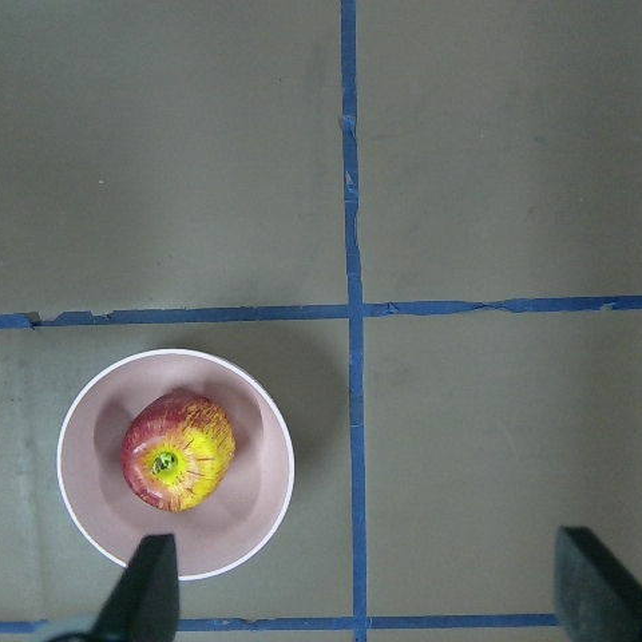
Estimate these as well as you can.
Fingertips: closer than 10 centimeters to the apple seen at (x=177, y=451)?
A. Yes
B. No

B

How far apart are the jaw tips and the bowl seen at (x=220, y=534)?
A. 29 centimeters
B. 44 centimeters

A

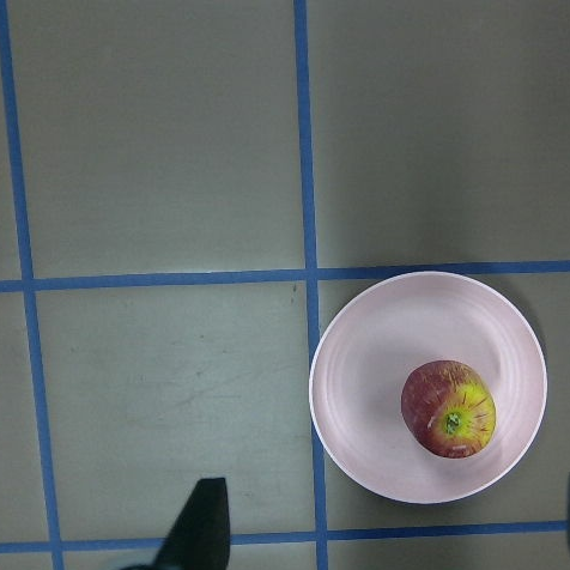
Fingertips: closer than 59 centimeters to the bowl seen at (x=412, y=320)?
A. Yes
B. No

A

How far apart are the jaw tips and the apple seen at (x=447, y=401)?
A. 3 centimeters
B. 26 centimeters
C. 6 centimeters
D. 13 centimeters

B

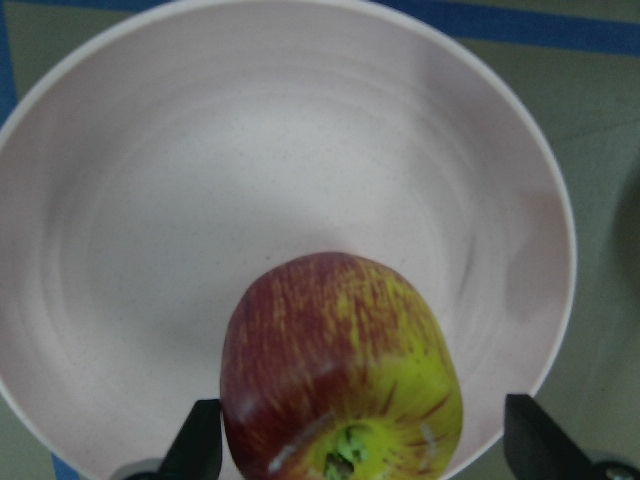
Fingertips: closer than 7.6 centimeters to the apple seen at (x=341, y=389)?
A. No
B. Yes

B

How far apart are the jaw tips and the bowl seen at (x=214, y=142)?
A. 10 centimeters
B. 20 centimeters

A

